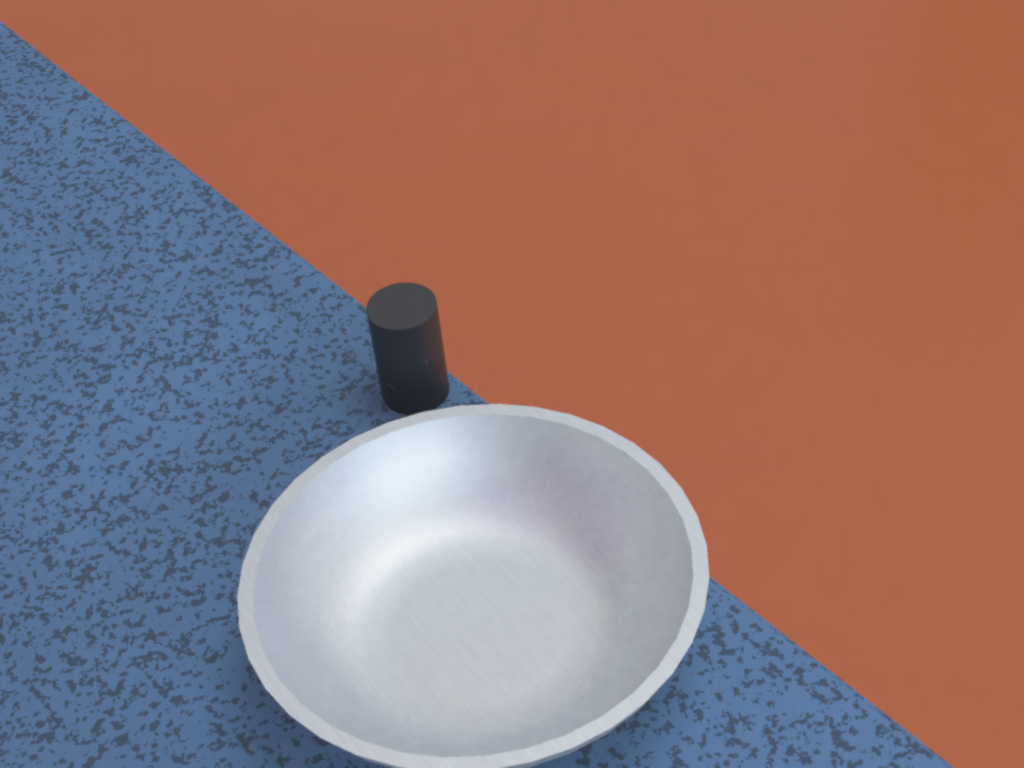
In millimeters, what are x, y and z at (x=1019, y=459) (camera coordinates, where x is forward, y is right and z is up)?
(1214, 343, -51)

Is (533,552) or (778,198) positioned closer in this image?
(533,552)

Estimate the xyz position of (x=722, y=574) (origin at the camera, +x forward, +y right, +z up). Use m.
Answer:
(1.164, 0.136, -0.123)

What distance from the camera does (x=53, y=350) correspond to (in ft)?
1.438

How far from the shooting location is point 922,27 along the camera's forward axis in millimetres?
1589

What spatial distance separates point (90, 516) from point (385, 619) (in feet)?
0.254

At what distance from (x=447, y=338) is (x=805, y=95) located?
0.409 meters

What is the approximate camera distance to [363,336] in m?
0.433

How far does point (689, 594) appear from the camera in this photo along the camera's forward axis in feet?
1.116

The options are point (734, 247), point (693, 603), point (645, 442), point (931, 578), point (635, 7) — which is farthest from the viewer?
point (635, 7)

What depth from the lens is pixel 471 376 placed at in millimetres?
1316

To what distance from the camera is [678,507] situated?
355mm

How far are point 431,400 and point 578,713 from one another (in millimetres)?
96

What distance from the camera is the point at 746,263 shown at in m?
1.381

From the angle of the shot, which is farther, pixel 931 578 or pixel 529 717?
pixel 931 578

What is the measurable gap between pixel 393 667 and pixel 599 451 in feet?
0.201

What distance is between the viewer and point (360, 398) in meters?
0.418
